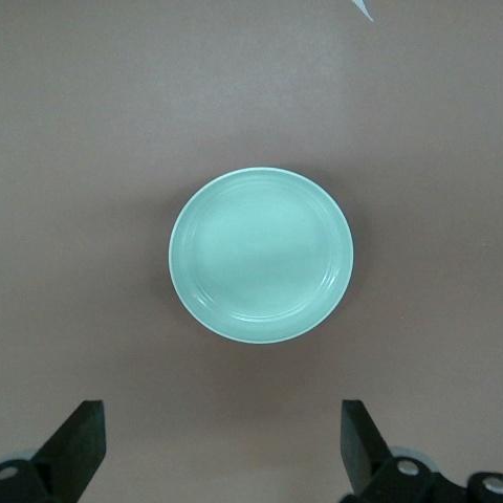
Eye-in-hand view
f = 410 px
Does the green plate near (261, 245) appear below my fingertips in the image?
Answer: no
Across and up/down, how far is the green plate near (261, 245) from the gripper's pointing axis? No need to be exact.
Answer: 2 centimetres to the right / 5 centimetres up
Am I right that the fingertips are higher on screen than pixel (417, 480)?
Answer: yes
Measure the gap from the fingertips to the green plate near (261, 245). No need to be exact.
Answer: 30 centimetres
